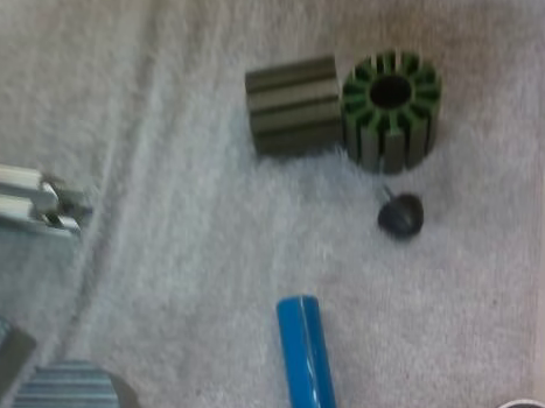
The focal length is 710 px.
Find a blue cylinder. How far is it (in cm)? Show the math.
Pixel: (309, 374)
Edges: (287, 378), (331, 371)
Span in pixels = √((331 − 287)² + (378 − 371)²) = 45 px
Actual span ≈ 1.8 cm
Distance from the camera = focal length × actual span ÷ span in pixels = 710 × 1.8 ÷ 45 = 28.4 cm
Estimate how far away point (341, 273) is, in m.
0.32
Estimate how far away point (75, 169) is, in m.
0.37
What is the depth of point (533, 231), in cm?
30.4
